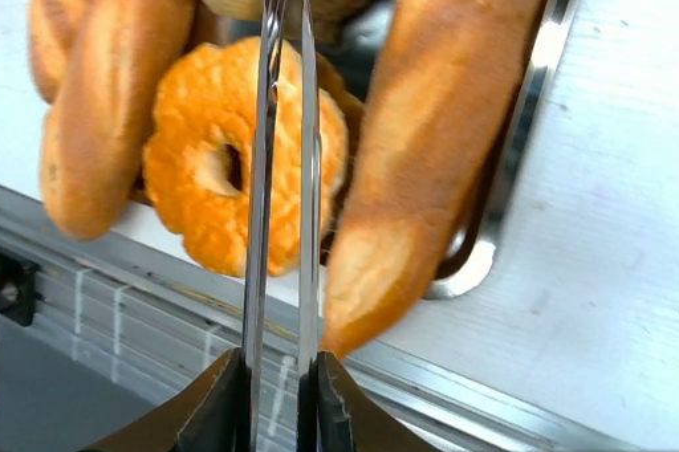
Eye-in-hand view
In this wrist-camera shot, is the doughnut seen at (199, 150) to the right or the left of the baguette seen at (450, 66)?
Left
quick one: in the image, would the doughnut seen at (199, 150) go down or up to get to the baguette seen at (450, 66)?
Up
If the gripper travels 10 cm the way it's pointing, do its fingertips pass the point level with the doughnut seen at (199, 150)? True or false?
False
